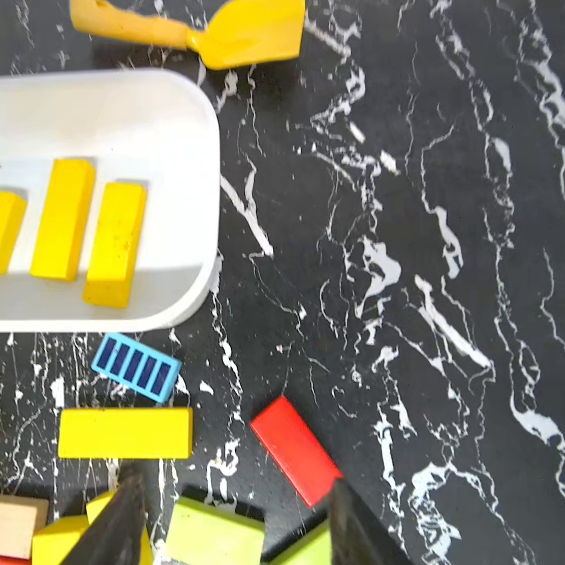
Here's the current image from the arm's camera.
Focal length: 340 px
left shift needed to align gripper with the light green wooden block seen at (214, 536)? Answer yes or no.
yes
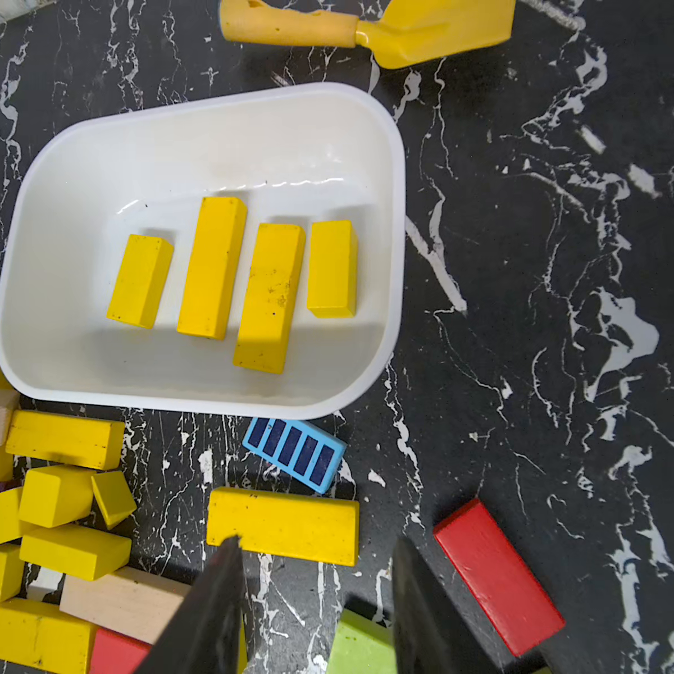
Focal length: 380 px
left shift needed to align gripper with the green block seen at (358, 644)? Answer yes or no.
no
